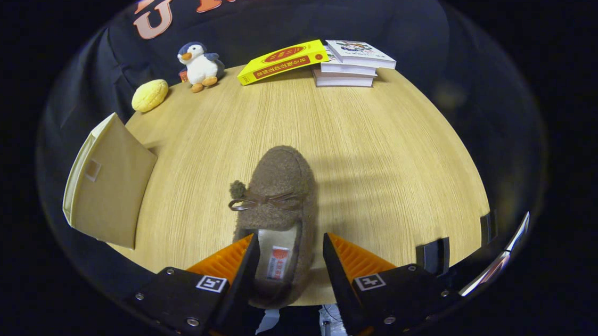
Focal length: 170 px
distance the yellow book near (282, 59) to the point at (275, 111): 7 inches
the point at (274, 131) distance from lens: 13 inches
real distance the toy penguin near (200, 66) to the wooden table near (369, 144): 23 inches
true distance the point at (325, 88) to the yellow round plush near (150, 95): 25 inches
